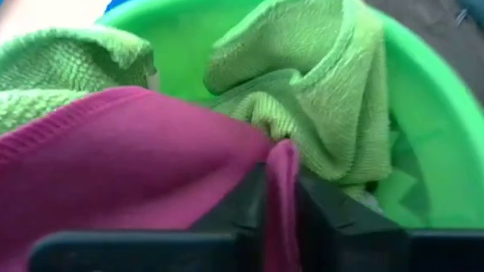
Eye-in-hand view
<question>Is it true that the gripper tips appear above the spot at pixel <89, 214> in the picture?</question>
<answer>yes</answer>
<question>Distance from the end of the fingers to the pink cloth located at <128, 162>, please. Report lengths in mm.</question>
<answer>56 mm</answer>
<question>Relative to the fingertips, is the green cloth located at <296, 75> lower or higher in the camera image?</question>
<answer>higher</answer>
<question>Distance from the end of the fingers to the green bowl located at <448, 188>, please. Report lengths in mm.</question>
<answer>65 mm</answer>
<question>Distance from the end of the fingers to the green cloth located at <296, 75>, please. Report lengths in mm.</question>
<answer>42 mm</answer>
